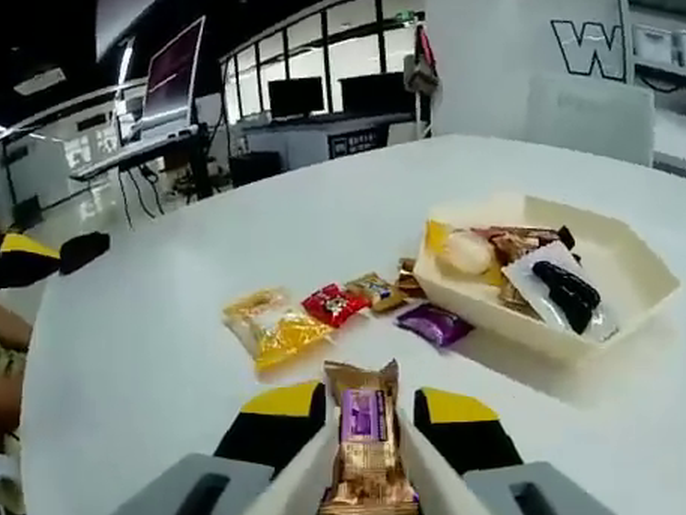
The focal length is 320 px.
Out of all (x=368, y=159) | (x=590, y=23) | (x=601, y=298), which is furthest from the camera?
(x=590, y=23)

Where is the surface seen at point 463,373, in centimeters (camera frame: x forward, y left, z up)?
(15.4, -6.4, -6.3)

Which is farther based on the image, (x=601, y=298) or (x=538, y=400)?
(x=601, y=298)

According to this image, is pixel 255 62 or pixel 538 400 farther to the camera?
pixel 255 62

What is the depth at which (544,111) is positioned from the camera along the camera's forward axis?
1898 millimetres

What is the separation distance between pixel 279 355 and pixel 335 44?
4414mm

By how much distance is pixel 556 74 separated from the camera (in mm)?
1696

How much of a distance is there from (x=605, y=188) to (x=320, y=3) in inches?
174.09

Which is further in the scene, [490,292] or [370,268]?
[370,268]

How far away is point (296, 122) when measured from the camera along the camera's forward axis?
241.2 centimetres

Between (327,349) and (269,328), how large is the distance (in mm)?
37

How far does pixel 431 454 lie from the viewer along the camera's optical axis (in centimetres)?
6.7

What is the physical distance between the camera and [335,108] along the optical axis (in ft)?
13.000

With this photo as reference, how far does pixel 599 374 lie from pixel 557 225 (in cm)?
17.9

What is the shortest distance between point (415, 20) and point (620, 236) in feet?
11.839

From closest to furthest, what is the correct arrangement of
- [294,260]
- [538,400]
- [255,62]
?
1. [538,400]
2. [294,260]
3. [255,62]

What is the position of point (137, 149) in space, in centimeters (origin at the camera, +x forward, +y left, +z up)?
(47.0, 38.3, 19.3)

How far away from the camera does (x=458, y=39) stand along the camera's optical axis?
77.70 inches

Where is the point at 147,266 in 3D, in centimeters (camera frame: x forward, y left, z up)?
(31.5, 22.5, -1.2)

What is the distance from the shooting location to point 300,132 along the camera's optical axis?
2178 mm

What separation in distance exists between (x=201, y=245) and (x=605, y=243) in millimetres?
431

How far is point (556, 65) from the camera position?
5.458ft

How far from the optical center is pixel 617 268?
197mm
